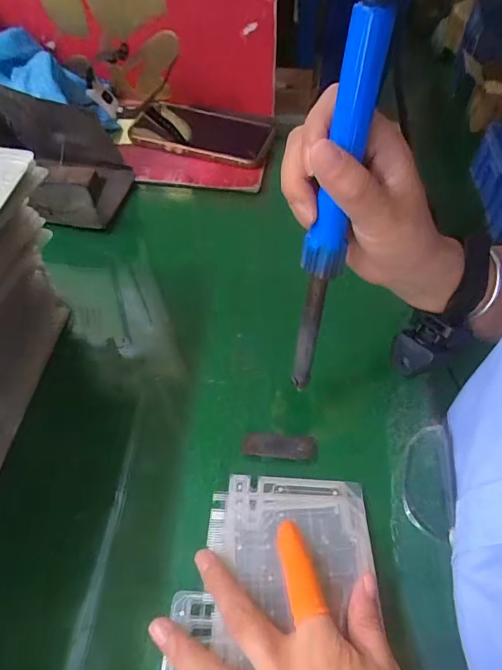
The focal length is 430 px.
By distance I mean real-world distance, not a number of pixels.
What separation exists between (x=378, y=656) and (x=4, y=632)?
12.08 inches

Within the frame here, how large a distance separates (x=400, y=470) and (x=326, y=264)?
0.532 feet

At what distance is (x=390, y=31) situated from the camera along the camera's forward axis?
0.182 m

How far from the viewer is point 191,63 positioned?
0.579 m

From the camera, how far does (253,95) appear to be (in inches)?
24.40

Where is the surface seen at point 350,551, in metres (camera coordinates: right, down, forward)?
(0.065, 0.141, 0.264)

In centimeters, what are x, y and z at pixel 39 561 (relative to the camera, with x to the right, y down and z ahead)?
(-18.8, 20.4, 38.2)

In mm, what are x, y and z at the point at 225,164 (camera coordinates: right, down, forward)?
(-28, -203, 528)

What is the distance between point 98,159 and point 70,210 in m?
0.090

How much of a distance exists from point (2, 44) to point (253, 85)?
0.298m

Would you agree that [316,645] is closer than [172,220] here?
Yes

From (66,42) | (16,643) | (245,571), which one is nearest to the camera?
(245,571)

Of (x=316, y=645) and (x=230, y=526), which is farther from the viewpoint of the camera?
(x=230, y=526)

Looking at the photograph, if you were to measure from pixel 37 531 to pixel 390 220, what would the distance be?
0.395 meters

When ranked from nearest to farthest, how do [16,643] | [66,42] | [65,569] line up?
[16,643] → [65,569] → [66,42]

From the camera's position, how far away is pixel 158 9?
55.0 cm

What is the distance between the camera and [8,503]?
1.274 feet

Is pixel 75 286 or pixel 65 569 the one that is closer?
pixel 65 569

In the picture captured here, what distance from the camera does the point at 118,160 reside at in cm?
50.0

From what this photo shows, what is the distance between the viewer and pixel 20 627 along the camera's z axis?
1.149 feet

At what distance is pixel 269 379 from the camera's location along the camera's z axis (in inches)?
18.81

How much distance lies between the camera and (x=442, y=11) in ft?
7.175

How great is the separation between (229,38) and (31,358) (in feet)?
1.474
